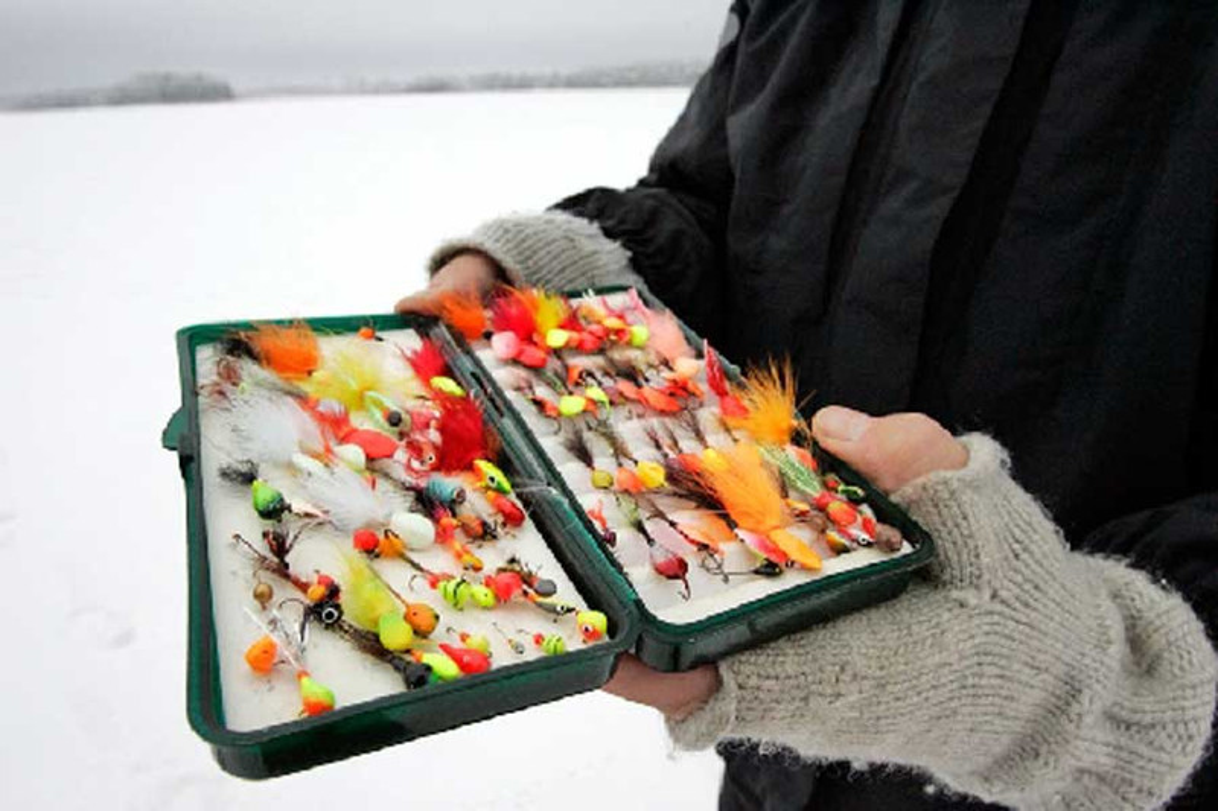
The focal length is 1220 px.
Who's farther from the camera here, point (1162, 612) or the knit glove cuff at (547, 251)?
The knit glove cuff at (547, 251)
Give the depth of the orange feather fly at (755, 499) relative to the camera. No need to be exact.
34 cm
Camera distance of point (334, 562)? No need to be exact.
32 cm
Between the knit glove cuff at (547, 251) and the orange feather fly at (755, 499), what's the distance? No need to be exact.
15 cm
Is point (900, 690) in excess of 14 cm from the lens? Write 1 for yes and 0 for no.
1
